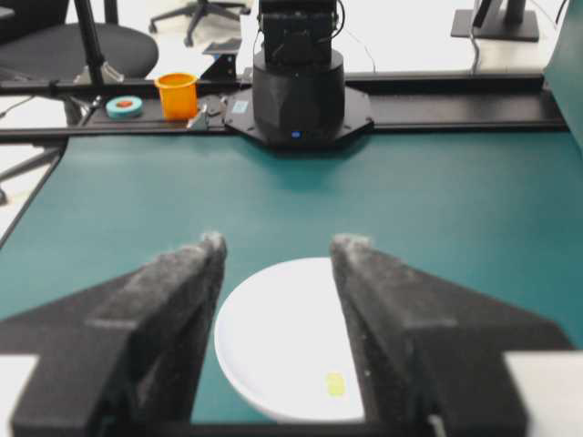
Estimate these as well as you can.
- point column 518, row 293 z-depth (m): 0.543
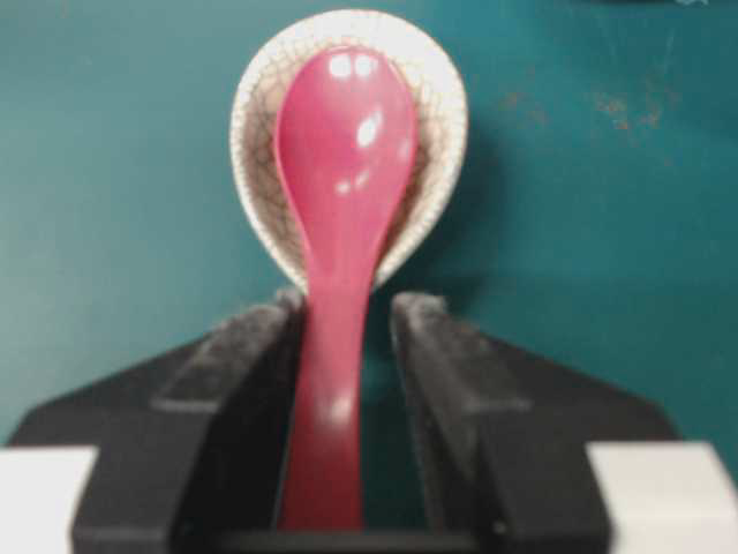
- point column 108, row 499 z-depth (m): 0.074
